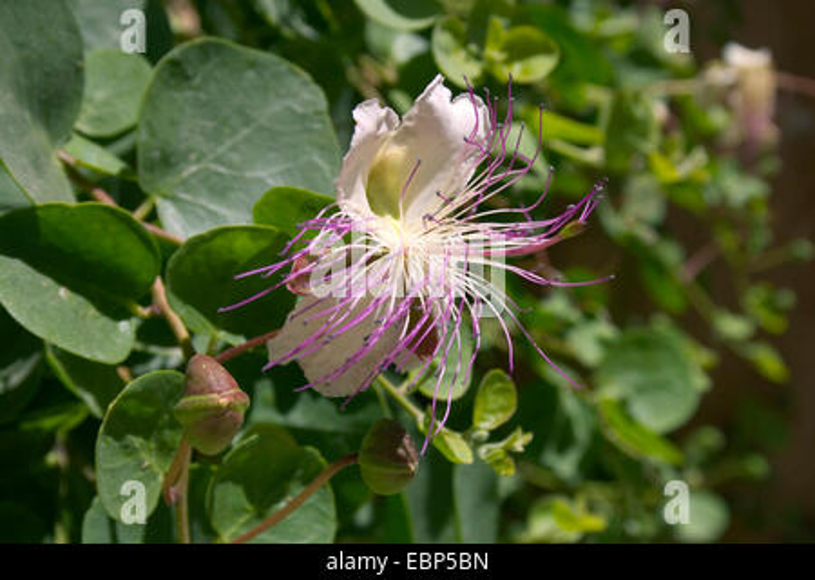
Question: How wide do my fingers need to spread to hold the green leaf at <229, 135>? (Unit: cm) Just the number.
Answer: 3.1

